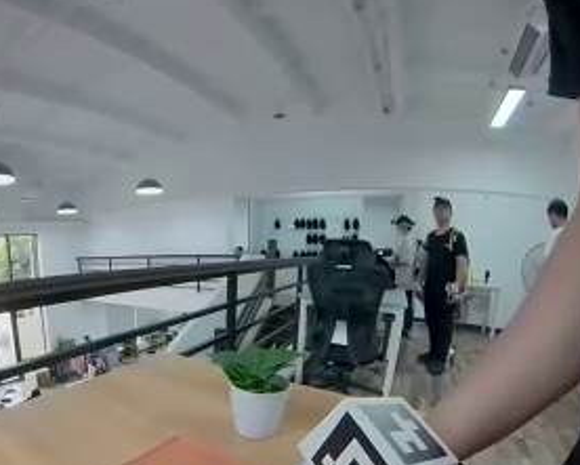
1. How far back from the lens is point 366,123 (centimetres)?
620.5 cm.
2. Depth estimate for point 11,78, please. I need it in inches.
126.9 in.
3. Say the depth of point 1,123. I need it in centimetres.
380.7 cm.
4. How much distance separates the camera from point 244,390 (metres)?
0.503 m.
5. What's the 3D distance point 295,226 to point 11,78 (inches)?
225.8 in.
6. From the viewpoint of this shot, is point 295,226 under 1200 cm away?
Yes.
